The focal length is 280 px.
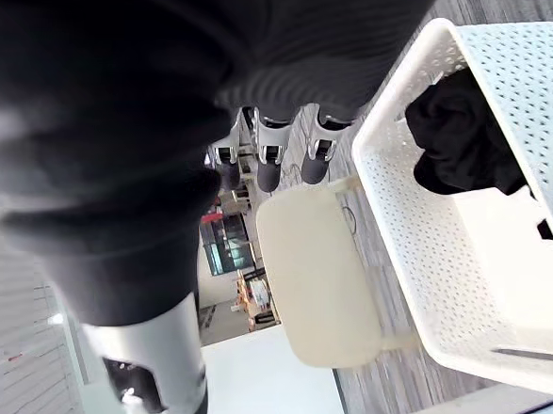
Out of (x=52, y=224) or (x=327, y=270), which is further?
(x=327, y=270)

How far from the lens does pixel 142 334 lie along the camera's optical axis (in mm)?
59

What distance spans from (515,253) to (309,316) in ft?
1.146

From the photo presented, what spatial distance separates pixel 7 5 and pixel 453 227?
52.9cm

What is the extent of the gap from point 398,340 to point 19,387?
2.501 meters

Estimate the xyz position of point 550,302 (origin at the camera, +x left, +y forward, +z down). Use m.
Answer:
(-0.330, 0.342, 0.115)

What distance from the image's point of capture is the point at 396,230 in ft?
1.523

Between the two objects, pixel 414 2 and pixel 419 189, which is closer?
pixel 414 2

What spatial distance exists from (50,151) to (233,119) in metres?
0.043

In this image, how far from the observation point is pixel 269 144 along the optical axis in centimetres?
15.8

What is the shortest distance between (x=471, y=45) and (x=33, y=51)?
0.339 meters

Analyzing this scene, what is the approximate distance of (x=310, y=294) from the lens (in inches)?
22.55

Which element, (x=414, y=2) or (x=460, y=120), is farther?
(x=460, y=120)

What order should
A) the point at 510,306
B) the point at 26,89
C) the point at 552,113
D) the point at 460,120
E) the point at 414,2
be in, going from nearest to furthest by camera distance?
1. the point at 26,89
2. the point at 414,2
3. the point at 552,113
4. the point at 460,120
5. the point at 510,306

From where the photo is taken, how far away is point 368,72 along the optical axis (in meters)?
0.081

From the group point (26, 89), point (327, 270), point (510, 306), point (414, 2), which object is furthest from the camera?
point (327, 270)

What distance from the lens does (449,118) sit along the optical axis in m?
0.333

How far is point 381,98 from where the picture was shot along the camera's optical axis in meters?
0.396

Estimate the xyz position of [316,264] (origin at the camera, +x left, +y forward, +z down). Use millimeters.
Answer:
(-81, 577, 118)

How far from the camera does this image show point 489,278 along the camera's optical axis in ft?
1.387

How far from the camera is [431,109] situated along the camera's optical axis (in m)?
0.341

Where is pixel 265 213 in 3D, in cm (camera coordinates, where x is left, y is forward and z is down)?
(2.5, 61.6, 1.3)

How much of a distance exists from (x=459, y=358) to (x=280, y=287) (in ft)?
1.077
